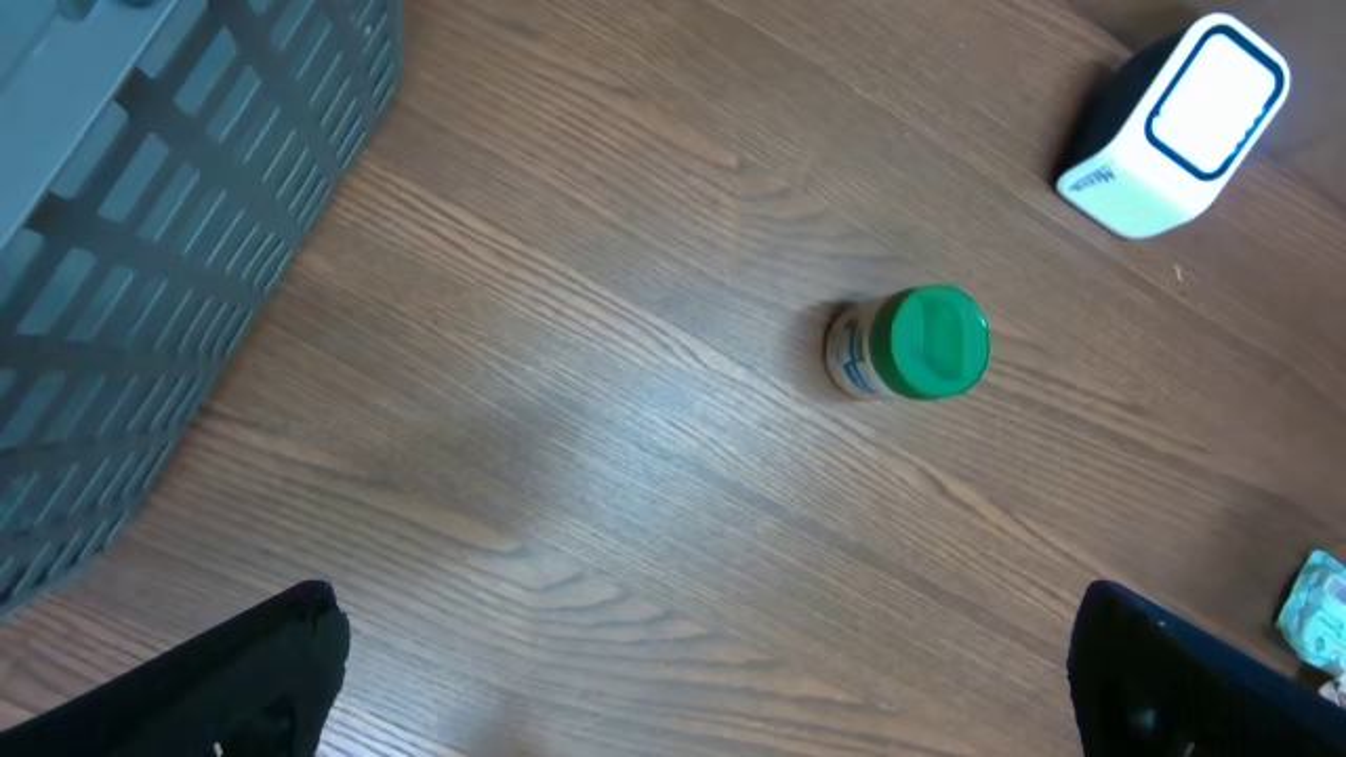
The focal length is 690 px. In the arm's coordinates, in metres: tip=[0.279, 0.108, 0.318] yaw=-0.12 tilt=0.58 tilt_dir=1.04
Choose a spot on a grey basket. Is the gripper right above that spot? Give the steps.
Grey basket: pixel (194, 108)
Spot straight below the gripper: (536, 472)
Offset right in the picture ≈ -0.111 m
Offset up in the picture ≈ 0.117 m
Picture right, in the arm's axes = (cos(yaw), sin(yaw)) = (cos(-0.12), sin(-0.12)) = (0.993, -0.120)
Picture up, in the arm's axes = (-sin(yaw), cos(yaw)) = (0.120, 0.993)
Move = offset right × picture right + offset up × picture up = -0.111 × (0.993, -0.120) + 0.117 × (0.120, 0.993) = (-0.096, 0.130) m
New position = tip + move = (0.279, 0.108) + (-0.096, 0.130) = (0.183, 0.238) m
Distance to move = √((-0.096)² + 0.130²) = 0.162 m
Lined up (within 0.02 m)? 0.162 ≥ 0.02, so no
